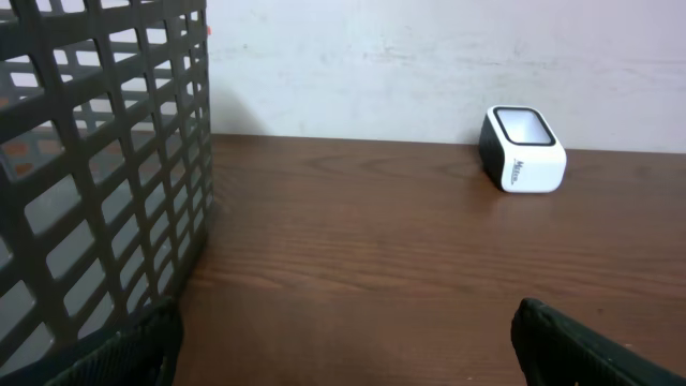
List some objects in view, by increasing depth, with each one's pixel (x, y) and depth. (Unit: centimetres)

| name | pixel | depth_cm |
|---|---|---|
| dark gray plastic basket | [106, 184] | 16.8 |
| white and black scanner | [519, 151] | 46.0 |

